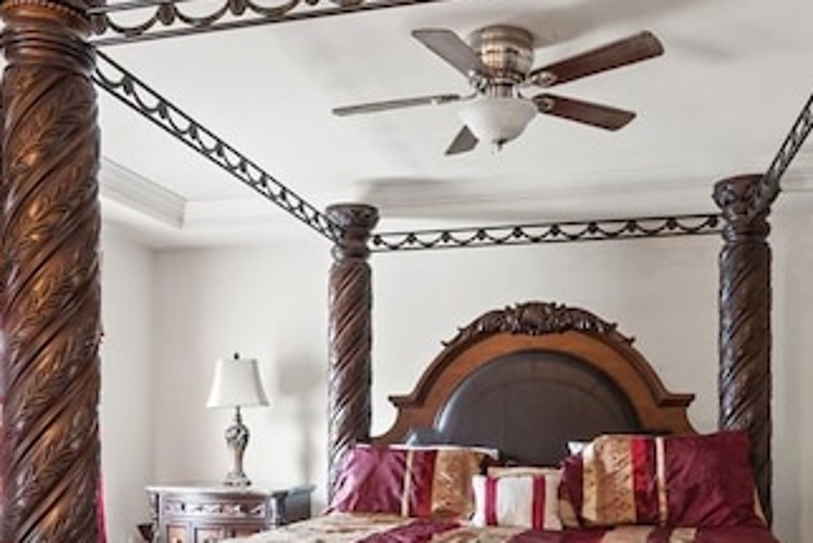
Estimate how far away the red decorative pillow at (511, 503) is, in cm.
320.9
